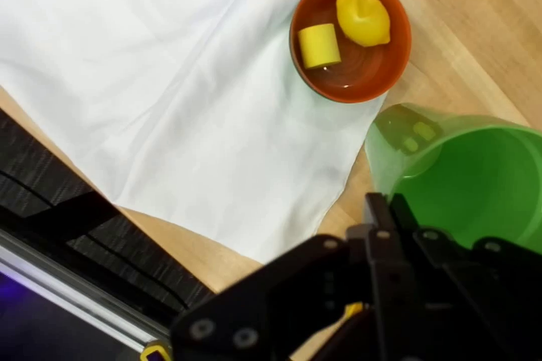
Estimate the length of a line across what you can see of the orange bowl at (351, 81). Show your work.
Physical size: about 12.3 cm
Edge pixels: (290, 51), (409, 51)
Size in pixels = 409 - 290 = 119 px
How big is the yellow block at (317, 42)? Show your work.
Physical size: about 3.9 cm
Edge pixels: (314, 25), (323, 66)
Size in pixels = sqrt((323 - 314)^2 + (66 - 25)^2) = 42 px
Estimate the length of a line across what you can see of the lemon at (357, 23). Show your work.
Physical size: about 5.2 cm
Edge pixels: (339, 23), (389, 23)
Size in pixels = 389 - 339 = 50 px
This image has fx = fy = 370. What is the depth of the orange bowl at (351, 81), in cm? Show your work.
Distance from the camera = focal length * physical size / size in pixels = 370 * 12.3 / 119 = 38.2 cm
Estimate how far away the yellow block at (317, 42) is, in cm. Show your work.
Distance from the camera = focal length * physical size / size in pixels = 370 * 3.9 / 42 = 34.4 cm
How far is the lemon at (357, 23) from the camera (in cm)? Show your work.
Distance from the camera = focal length * physical size / size in pixels = 370 * 5.2 / 50 = 38.5 cm
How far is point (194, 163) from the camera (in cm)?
41.6
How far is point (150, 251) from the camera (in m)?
1.363
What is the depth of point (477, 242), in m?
0.124
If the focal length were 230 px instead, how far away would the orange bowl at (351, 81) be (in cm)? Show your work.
Distance from the camera = focal length * physical size / size in pixels = 230 * 12.3 / 119 = 23.8 cm
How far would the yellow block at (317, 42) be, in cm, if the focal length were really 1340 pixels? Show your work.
Distance from the camera = focal length * physical size / size in pixels = 1340 * 3.9 / 42 = 124.4 cm
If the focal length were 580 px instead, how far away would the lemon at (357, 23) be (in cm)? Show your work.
Distance from the camera = focal length * physical size / size in pixels = 580 * 5.2 / 50 = 60.3 cm
